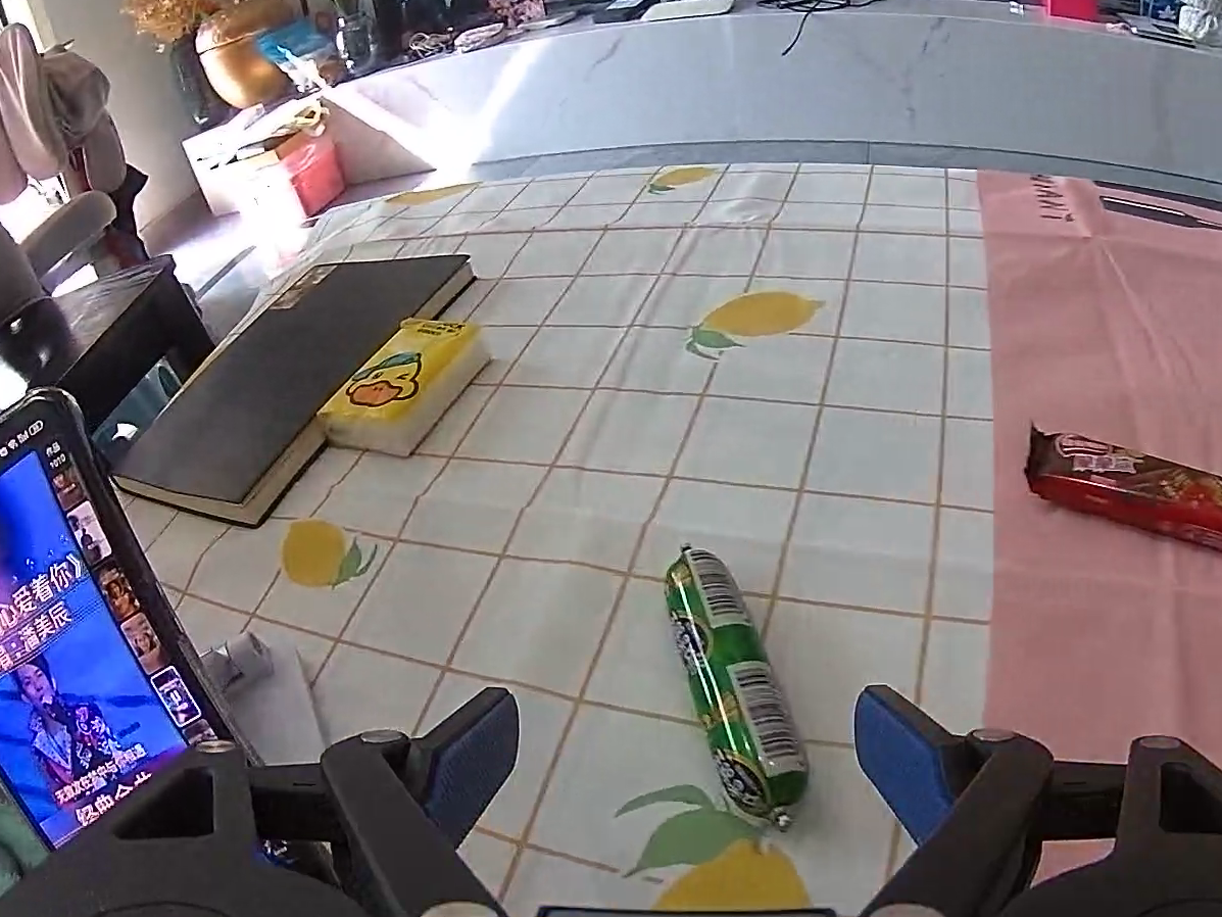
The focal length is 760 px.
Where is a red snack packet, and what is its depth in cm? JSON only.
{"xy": [1077, 471], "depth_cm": 23.7}
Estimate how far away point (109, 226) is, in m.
1.211
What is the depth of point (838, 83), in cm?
138.7
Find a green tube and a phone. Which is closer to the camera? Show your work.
Green tube: pixel (742, 711), depth ≈ 19.1 cm
Phone: pixel (39, 610), depth ≈ 12.7 cm
Comparison: 12.7 < 19.1
Closer to the camera: phone
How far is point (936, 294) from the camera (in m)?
0.341
